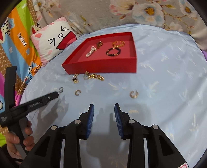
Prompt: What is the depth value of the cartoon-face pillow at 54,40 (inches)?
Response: 16.9 inches

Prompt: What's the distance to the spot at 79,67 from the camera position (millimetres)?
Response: 238 millimetres

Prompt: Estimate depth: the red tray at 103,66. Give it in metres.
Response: 0.213 metres

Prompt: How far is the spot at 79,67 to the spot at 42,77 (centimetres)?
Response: 29.3 centimetres

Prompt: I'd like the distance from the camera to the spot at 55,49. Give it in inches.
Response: 18.2 inches

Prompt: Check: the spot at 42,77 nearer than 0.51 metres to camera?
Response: yep

